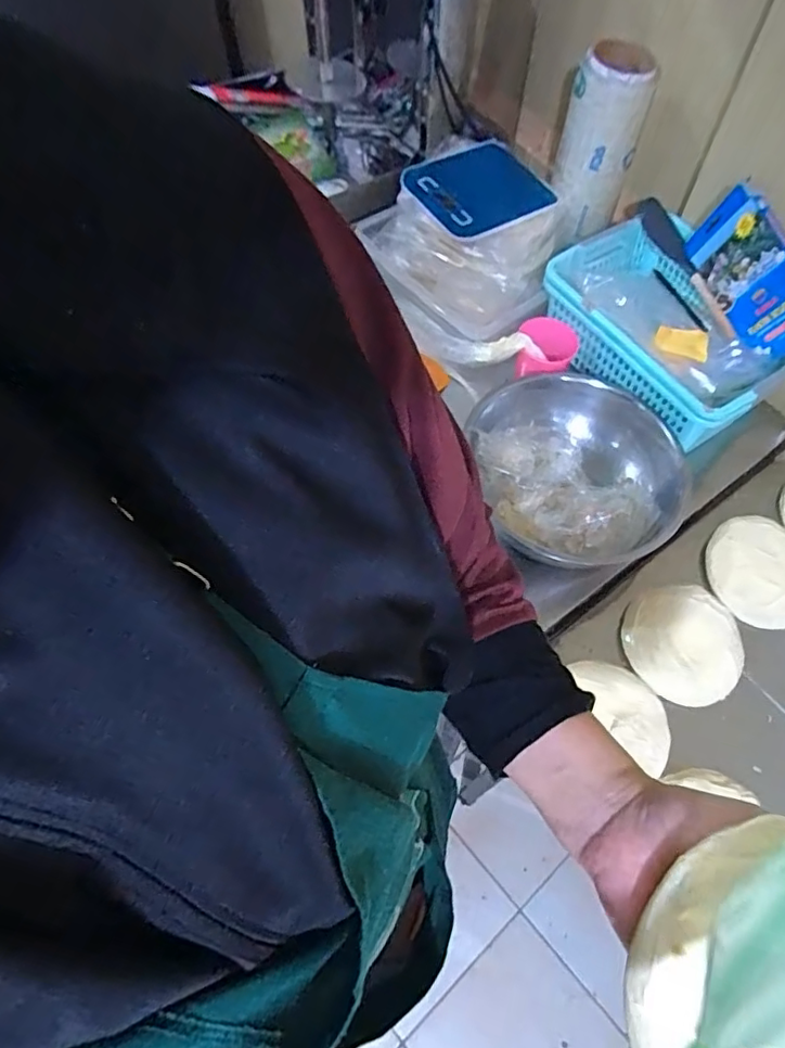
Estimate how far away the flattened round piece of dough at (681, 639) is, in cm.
71.0
